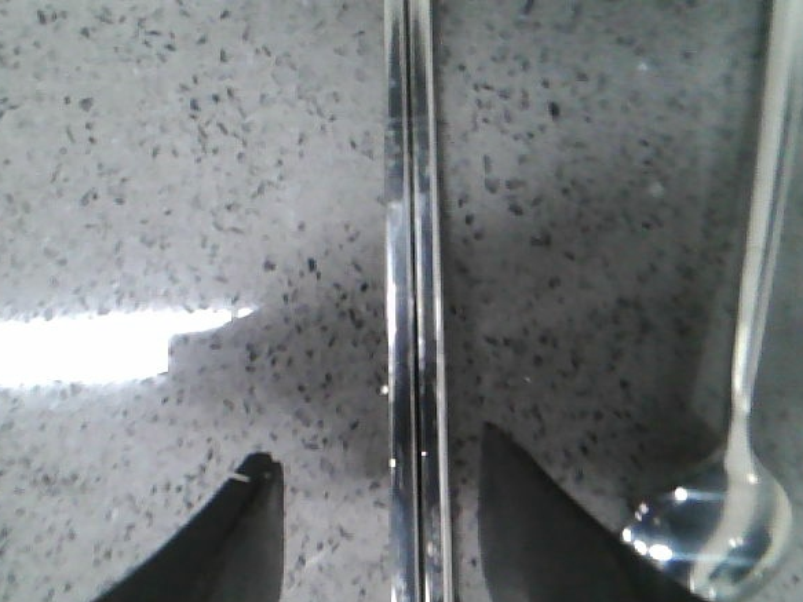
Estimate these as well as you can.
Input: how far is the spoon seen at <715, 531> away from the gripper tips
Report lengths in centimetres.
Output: 8.4 centimetres from the fingertips.
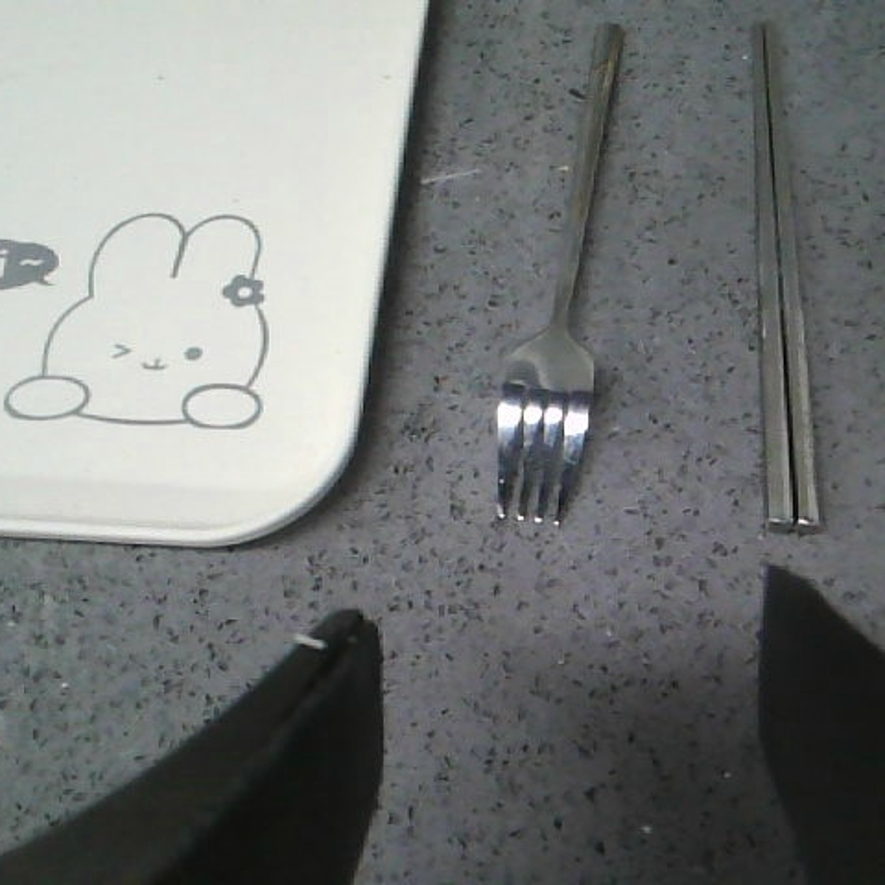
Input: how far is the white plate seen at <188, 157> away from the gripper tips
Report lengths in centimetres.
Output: 23.6 centimetres from the fingertips.
